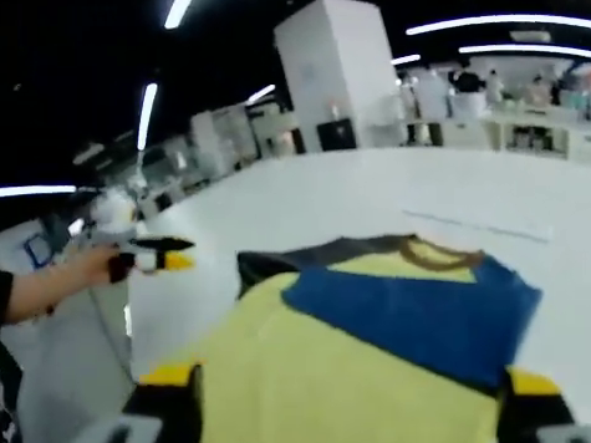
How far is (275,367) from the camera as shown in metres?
0.251

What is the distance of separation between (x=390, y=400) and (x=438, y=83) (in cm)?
245.1

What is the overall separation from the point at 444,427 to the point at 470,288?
0.513 ft

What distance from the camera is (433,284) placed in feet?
0.856

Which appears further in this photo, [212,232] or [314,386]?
[212,232]

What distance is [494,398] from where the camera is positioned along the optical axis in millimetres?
125

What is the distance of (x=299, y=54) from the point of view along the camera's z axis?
256.8 cm

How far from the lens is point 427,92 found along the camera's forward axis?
1948 mm

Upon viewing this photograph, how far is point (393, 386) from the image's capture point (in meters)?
0.182

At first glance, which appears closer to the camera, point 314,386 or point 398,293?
point 314,386

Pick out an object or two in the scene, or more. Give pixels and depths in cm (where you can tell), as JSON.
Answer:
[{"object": "brown collar", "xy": [441, 254], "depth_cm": 31.2}, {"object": "pale strip", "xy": [479, 225]}]

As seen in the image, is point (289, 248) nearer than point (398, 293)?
No

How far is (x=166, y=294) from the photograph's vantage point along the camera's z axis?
1.676 ft

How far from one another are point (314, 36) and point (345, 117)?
3.297 ft

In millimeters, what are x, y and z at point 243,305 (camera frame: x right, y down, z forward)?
(-81, 122, 374)

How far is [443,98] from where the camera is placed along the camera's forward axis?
73.60 inches

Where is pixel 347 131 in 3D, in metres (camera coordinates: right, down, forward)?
(0.507, -0.938, 2.563)

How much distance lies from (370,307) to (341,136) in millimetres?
2572
